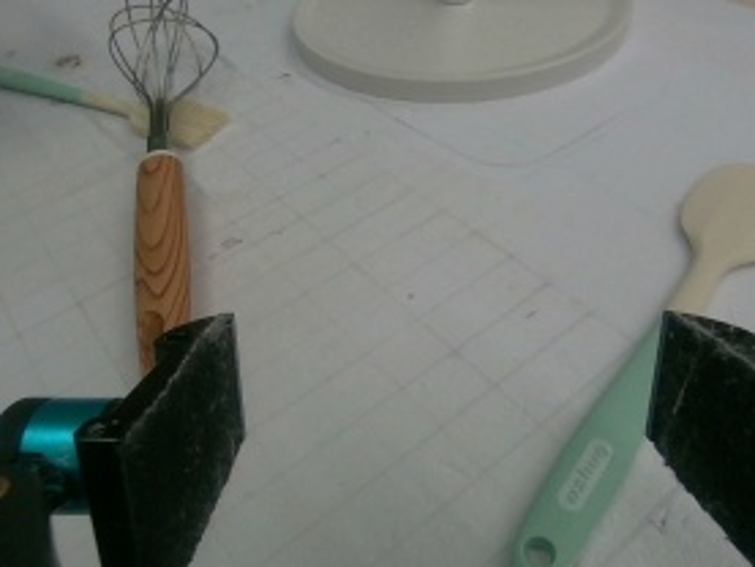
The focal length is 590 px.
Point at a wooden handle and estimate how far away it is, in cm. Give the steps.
Location: (162, 222)
Edges: (134, 263), (186, 263)
Size in pixels = 186 - 134 = 52 px
Actual size ≈ 2.0 cm
Depth = focal length × actual size / size in pixels = 590 × 2.0 / 52 = 22.7 cm
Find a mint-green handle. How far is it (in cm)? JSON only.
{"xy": [590, 470], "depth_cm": 16.9}
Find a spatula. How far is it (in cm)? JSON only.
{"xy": [748, 203], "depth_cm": 24.1}
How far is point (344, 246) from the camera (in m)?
0.24
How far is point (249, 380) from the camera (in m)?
0.20
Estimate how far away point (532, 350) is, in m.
0.20
